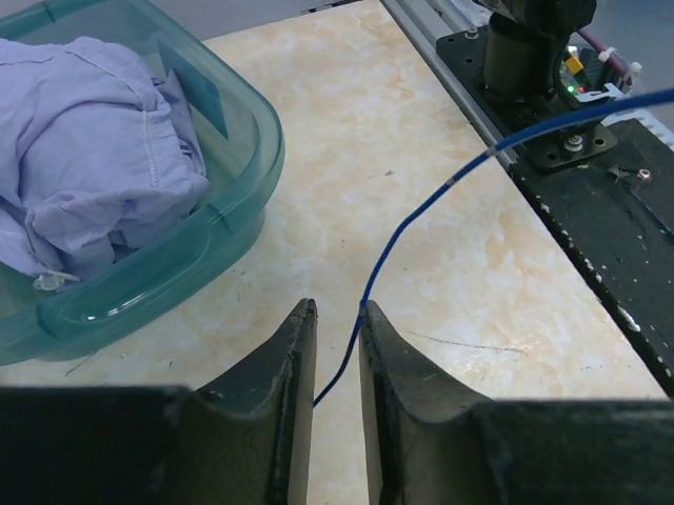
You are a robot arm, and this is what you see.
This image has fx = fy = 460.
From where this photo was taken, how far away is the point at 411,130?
40 cm.
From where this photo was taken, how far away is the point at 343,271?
32 cm.
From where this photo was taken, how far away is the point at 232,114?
34 cm.
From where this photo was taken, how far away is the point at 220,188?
37 cm.
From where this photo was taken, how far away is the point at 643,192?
32 cm.
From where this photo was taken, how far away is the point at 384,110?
42 cm.
